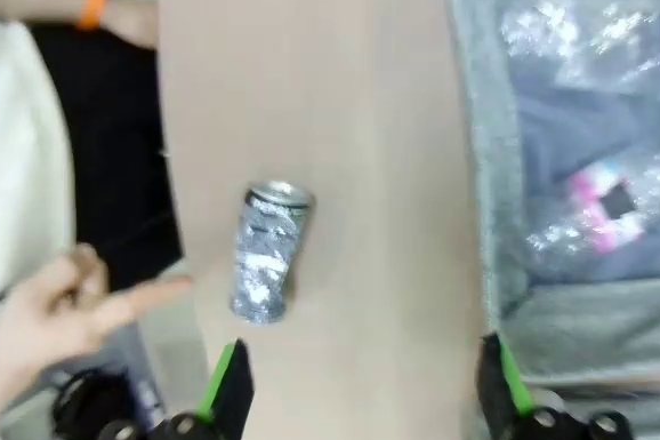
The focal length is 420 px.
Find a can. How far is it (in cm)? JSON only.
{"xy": [266, 253], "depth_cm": 31.6}
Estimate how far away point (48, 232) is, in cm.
32.1
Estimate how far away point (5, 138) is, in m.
0.27
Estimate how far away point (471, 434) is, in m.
0.33
